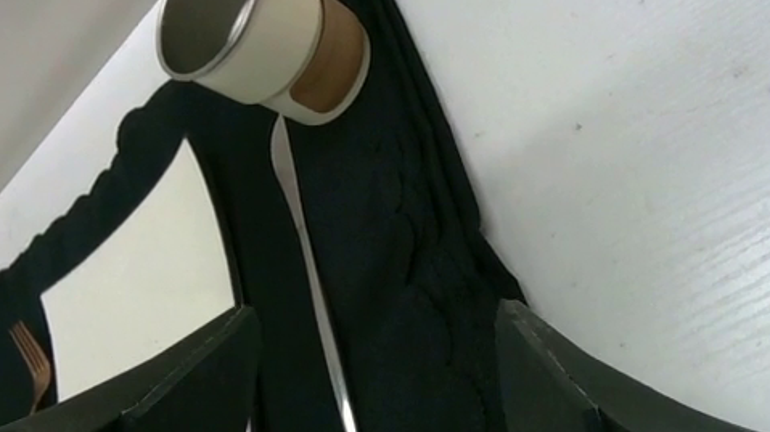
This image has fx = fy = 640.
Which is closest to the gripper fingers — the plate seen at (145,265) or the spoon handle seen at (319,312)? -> spoon handle
